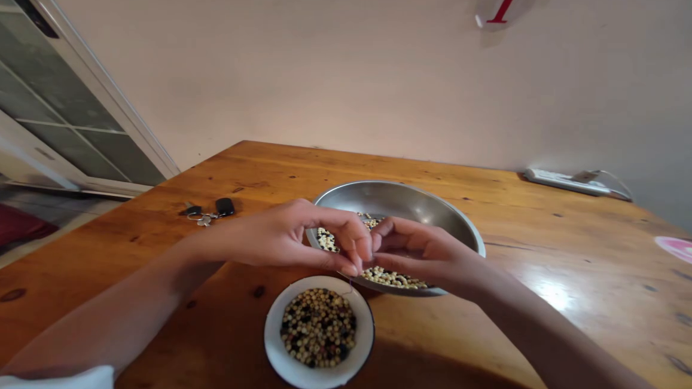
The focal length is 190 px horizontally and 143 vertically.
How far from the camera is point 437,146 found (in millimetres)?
624

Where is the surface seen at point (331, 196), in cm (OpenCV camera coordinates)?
(-2.6, 0.4, 33.7)

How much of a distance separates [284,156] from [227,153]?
0.169 m

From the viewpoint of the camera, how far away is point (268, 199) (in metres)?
0.395

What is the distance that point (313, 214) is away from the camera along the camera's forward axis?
0.133 m

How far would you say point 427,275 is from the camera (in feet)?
0.498

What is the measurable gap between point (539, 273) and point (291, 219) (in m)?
0.437

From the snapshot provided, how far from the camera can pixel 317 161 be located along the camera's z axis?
0.568 meters

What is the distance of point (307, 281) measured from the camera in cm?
24.0

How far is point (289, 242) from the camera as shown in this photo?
130 mm

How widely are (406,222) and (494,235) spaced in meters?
0.334

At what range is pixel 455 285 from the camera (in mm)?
145

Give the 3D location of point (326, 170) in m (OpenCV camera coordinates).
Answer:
(-0.058, -0.090, 0.527)

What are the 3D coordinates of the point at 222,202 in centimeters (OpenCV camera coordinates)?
(-25.5, 2.1, 36.9)

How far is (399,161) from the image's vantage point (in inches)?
24.07

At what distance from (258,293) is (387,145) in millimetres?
596
